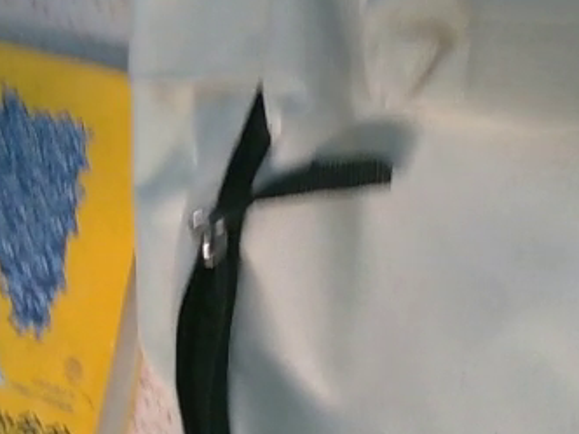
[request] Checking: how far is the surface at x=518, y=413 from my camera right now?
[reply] Its depth is about 15.7 cm.
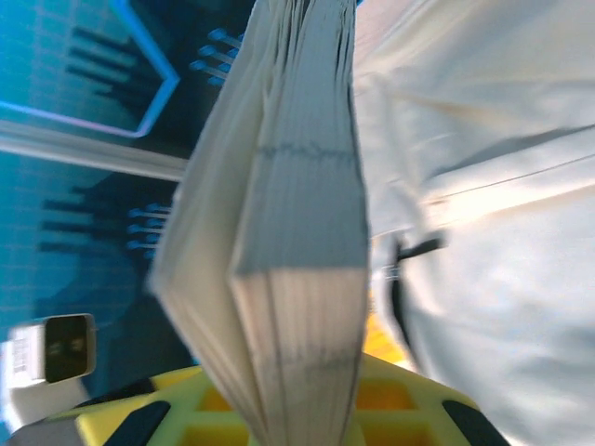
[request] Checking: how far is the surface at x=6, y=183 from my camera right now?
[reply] Its depth is about 68.7 cm.
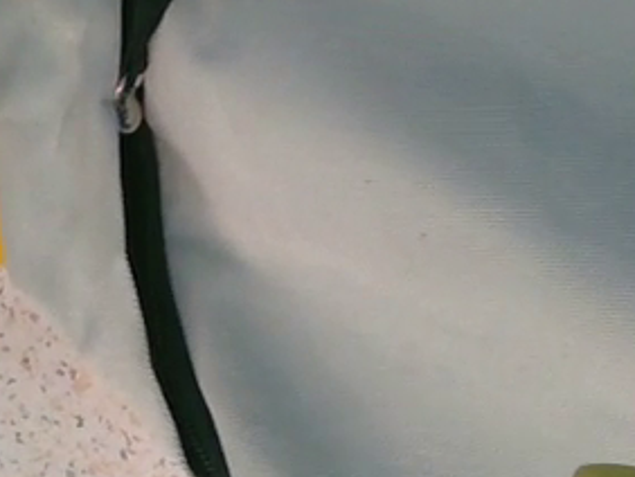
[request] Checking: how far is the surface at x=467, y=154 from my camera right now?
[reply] Its depth is about 18.2 cm.
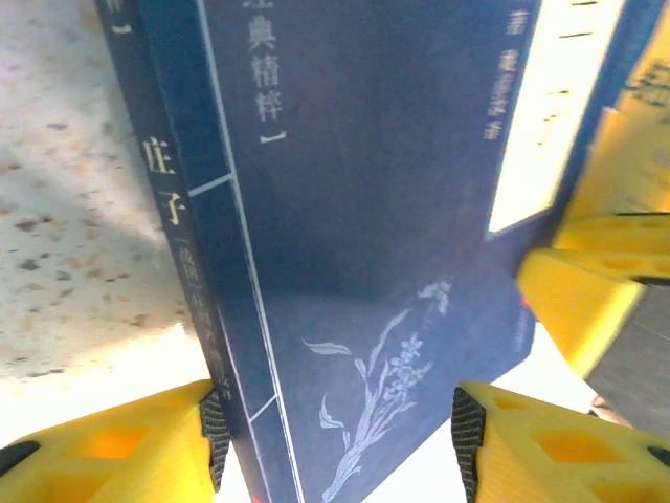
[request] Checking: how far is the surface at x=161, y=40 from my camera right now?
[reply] Its depth is about 5.3 cm.
